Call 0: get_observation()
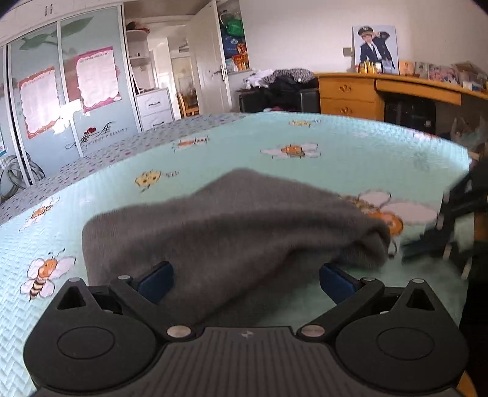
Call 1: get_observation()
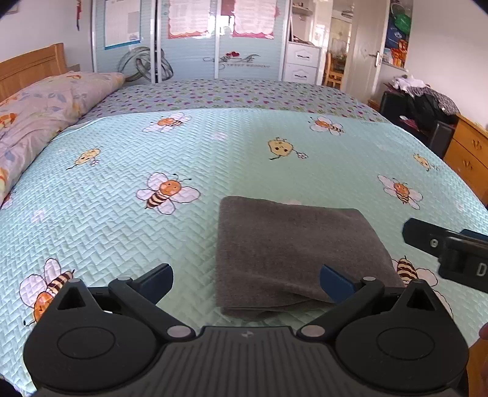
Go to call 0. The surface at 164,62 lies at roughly 12.1 ft from the camera.
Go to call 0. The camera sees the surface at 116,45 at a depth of 5.2 ft.
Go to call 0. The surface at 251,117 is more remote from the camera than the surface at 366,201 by 2.5 ft.
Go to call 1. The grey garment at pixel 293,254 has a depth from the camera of 0.9 ft.
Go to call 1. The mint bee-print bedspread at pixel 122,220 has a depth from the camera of 1.3 ft.
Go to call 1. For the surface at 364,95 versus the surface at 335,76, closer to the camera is the surface at 364,95.
